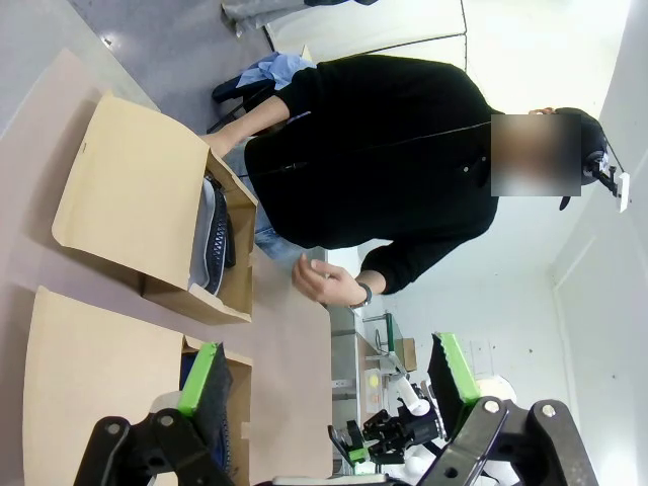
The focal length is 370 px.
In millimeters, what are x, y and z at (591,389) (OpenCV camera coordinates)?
(2437, 1282, 2528)

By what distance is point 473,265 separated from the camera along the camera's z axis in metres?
3.792

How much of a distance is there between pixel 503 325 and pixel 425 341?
2.813 feet

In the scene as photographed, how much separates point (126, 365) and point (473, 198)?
75.6cm

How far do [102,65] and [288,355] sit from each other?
1417mm

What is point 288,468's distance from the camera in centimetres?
79.2

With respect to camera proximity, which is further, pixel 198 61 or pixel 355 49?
pixel 355 49

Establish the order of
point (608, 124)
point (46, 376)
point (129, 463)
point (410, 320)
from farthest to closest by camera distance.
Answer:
point (410, 320)
point (608, 124)
point (46, 376)
point (129, 463)

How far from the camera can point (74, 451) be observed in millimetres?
254

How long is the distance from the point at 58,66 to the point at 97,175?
17.4 cm

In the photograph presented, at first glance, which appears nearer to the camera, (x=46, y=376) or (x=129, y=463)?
(x=129, y=463)

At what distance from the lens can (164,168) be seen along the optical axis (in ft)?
1.518

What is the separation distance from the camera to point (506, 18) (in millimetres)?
2223

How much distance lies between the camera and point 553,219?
3168mm

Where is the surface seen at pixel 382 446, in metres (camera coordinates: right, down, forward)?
(0.108, 0.365, 0.605)

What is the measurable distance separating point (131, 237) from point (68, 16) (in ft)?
4.570

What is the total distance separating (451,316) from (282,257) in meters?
3.184

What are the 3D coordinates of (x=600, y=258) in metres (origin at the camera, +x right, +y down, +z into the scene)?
(2.560, 0.095, 2.712)

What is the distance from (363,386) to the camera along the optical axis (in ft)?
7.030

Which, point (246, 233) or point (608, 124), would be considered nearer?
point (246, 233)

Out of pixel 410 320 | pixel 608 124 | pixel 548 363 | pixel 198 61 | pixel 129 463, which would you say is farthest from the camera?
pixel 410 320

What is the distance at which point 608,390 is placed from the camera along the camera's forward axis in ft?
7.526

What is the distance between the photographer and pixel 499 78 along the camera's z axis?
263.8cm
